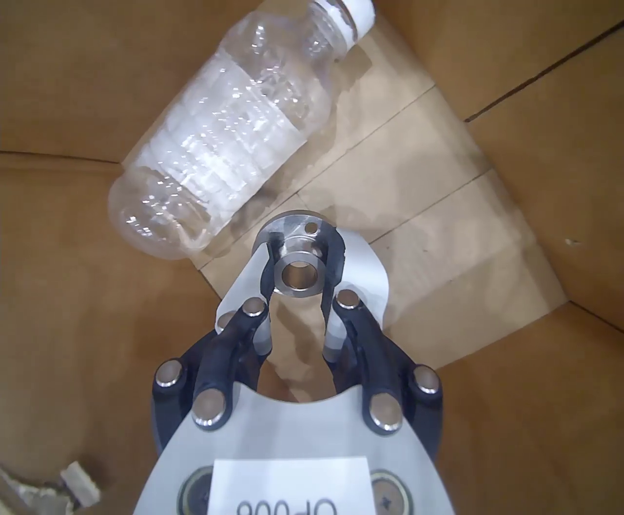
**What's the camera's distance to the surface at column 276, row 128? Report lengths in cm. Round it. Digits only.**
13

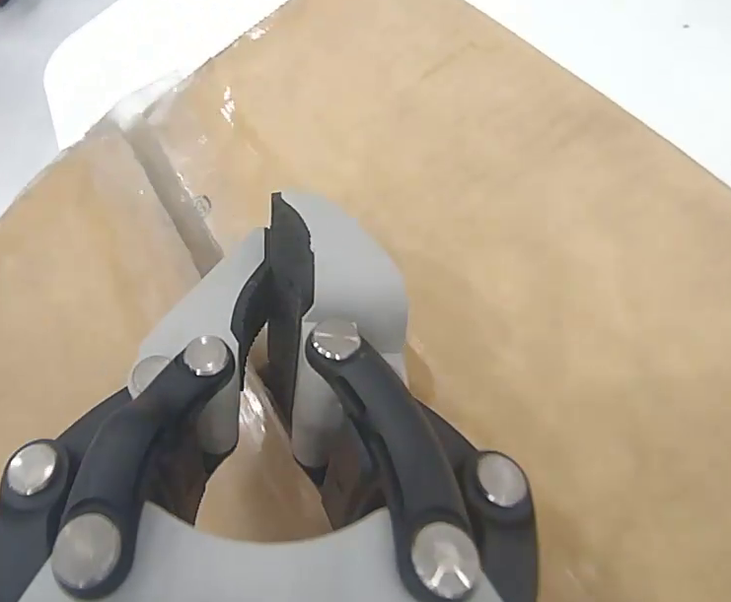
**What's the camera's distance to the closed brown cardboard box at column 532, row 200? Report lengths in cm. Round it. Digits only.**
13

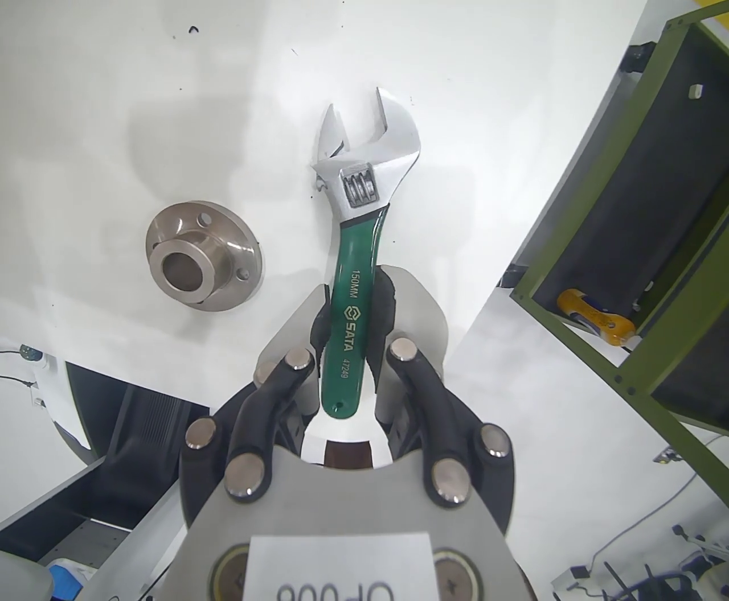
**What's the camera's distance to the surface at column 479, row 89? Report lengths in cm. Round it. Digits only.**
10

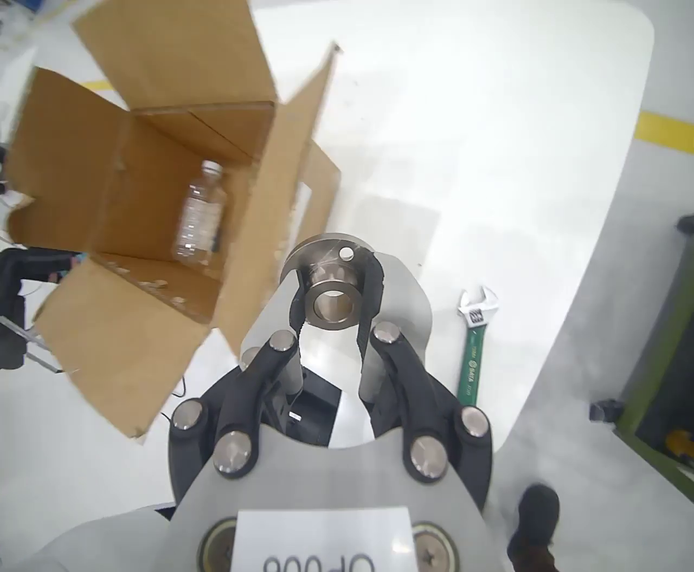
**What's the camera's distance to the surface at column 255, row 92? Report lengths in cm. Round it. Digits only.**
25

